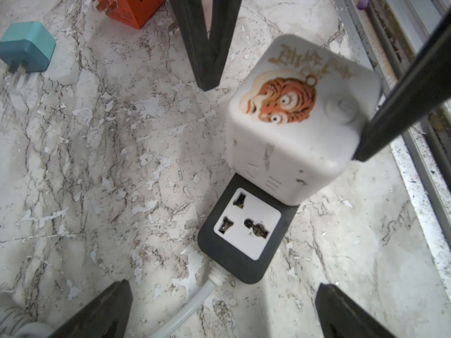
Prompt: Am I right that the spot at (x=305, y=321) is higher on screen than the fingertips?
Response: No.

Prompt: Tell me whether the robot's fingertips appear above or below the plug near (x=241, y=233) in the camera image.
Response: In the camera image, the robot's fingertips are below the plug near (x=241, y=233).

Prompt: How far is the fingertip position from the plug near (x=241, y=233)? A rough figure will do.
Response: 4 cm from the fingertips.

